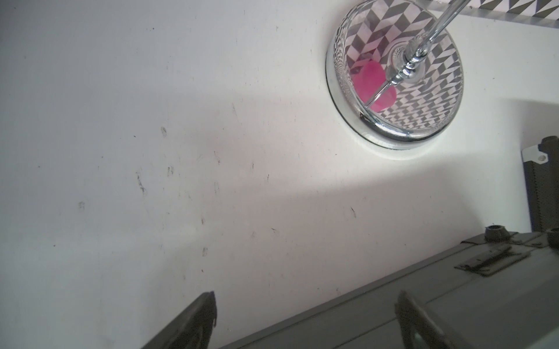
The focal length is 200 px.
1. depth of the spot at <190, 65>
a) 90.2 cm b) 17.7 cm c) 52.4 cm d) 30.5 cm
b) 17.7 cm
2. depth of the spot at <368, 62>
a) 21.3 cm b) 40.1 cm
a) 21.3 cm
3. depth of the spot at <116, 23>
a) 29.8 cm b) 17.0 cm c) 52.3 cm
b) 17.0 cm
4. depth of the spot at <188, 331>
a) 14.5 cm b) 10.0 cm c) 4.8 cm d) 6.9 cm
d) 6.9 cm
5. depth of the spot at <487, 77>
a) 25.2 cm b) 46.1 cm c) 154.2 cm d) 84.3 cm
a) 25.2 cm
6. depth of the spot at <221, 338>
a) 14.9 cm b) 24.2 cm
a) 14.9 cm
